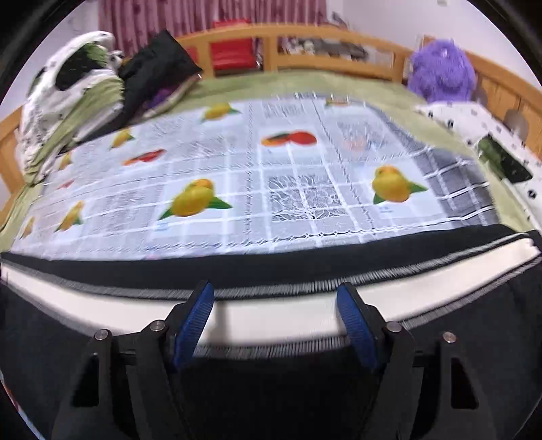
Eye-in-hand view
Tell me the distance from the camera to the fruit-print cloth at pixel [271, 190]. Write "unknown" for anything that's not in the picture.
0.229 metres
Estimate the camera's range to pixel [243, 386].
0.097 metres
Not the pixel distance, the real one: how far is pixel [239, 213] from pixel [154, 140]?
0.282 metres
